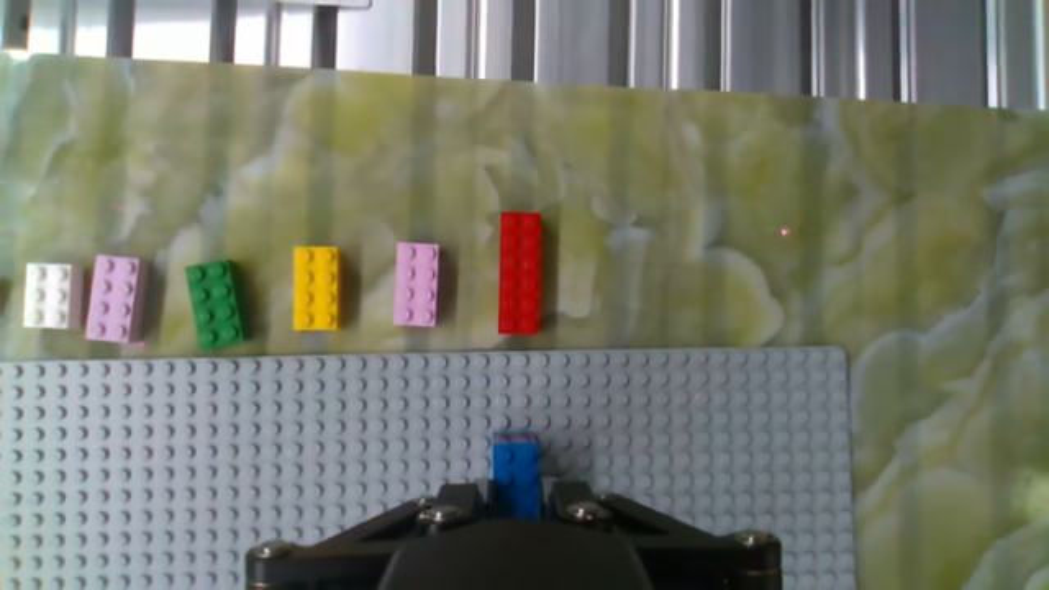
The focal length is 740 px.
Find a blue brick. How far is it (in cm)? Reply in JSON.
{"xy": [517, 464], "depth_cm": 25.7}
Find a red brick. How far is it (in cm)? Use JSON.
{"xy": [520, 269], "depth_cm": 28.2}
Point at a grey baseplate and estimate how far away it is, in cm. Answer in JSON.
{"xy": [246, 459], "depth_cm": 28.0}
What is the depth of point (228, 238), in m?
0.286
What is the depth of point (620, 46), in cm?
30.2
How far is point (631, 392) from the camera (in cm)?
29.0
